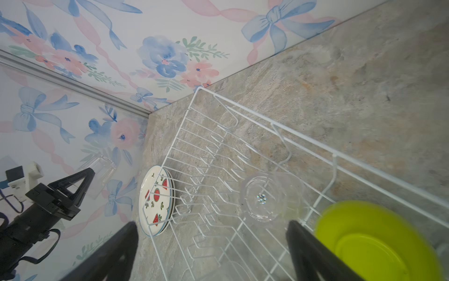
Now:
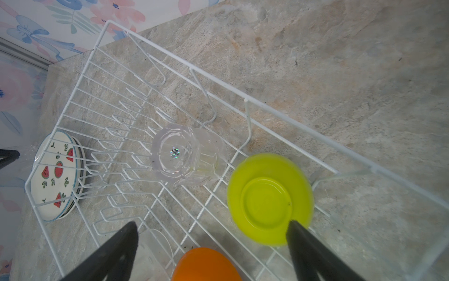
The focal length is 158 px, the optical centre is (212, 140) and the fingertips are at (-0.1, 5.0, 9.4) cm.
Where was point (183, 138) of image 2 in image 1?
[269, 186]
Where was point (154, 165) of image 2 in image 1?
[243, 207]
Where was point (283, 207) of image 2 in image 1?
[397, 275]
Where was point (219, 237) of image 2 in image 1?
out of view
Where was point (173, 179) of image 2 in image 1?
[261, 223]
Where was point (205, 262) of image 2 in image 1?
out of view
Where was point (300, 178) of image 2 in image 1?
[417, 240]
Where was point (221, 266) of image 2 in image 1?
out of view
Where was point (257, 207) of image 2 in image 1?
[358, 266]
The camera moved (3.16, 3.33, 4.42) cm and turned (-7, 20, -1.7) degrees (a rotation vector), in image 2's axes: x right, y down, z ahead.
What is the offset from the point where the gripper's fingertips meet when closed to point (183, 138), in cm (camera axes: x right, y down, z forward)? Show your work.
Match in image 1: (269, 186)
Lens distortion: small
Without the rotation = (269, 186) rotated by (7, -20, 1.7) degrees = (210, 164)
Parallax in x = 210 − 183 = 27 px
Pixels from centre = 210 − 212 = -2 px
Depth = (focal length × move right − pixels from centre × move ahead) ÷ parallax = (158 × 3.16 − (-2) × 4.42) ÷ 27 = (499.28 − (-8.84)) ÷ 27 = 508.12 ÷ 27 = 18.8 cm
Right of the camera = (x − centre x) × depth ÷ focal length = (183 − 212) × 18.8 ÷ 158 = -3.5 cm
Down from the camera = (y − centre y) × depth ÷ focal length = (138 − 140) × 18.8 ÷ 158 = -0.2 cm
From the fingertips = (right, down, depth) − fingertips = (-3.5, -0.2, 18.8) − (-0.1, 5.0, 9.4) = (-3.4, -5.2, 9.4) cm
Between the fingers? no
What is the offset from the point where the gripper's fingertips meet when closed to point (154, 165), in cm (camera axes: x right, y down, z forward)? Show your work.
Match in image 1: (243, 207)
Lens distortion: small
Without the rotation = (243, 207) rotated by (7, -20, 1.7) degrees = (185, 185)
Parallax in x = 185 − 154 = 31 px
Pixels from centre = 185 − 212 = -27 px
Depth = (focal length × move right − pixels from centre × move ahead) ÷ parallax = (158 × 3.16 − (-27) × 4.42) ÷ 31 = (499.28 − (-119.34)) ÷ 31 = 618.62 ÷ 31 = 20.0 cm
Right of the camera ≈ -7.3 cm
Down from the camera ≈ 2.9 cm
From the fingertips = (right, down, depth) − fingertips = (-7.3, 2.9, 20.0) − (-0.1, 5.0, 9.4) = (-7.2, -2.1, 10.6) cm
Between the fingers? no
